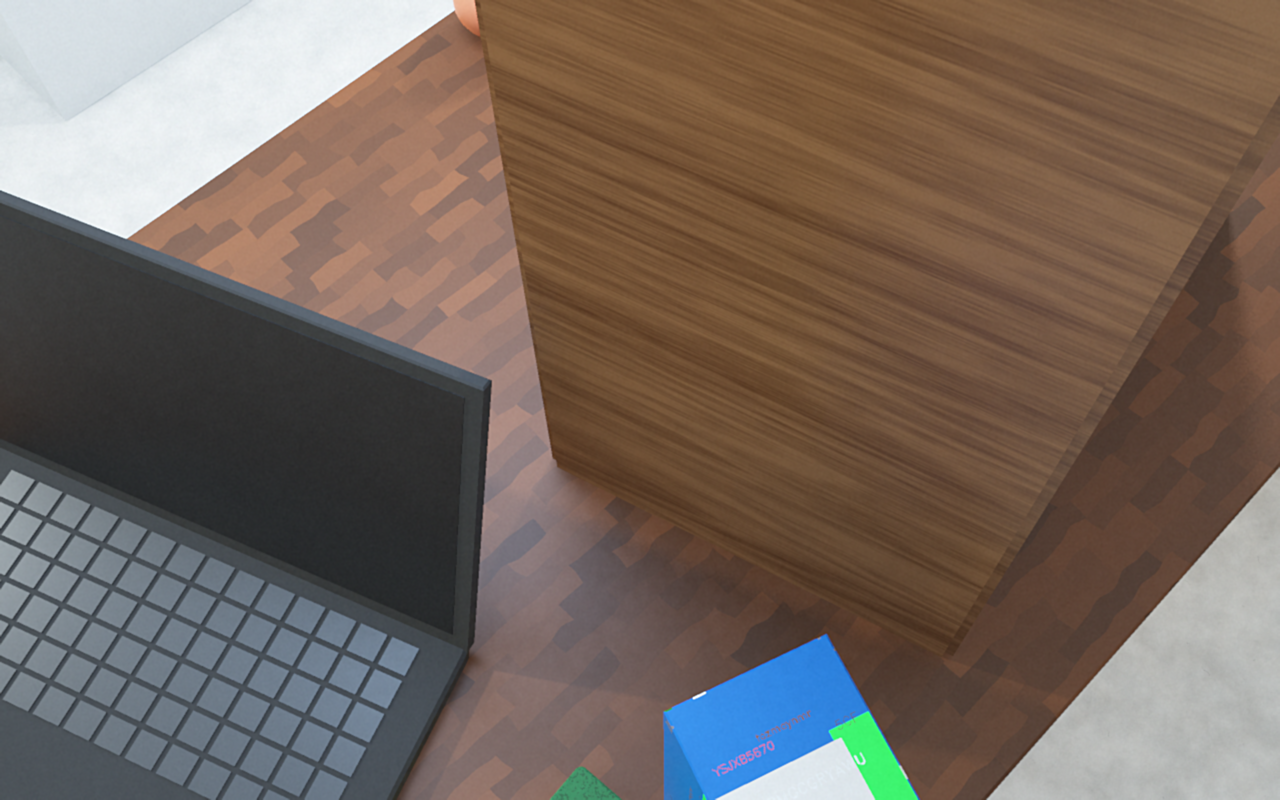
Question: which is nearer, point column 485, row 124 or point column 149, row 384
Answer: point column 149, row 384

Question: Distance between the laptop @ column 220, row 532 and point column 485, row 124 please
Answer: 32.7 centimetres

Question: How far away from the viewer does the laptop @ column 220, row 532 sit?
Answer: 73.1 centimetres

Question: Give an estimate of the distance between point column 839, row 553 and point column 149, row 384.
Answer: 35.7 centimetres

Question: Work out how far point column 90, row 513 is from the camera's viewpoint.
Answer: 74.8 centimetres

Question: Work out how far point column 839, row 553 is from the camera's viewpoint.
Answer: 67.1 centimetres

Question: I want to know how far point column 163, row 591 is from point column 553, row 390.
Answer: 24.4 centimetres

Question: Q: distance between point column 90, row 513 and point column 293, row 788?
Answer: 20.1 centimetres

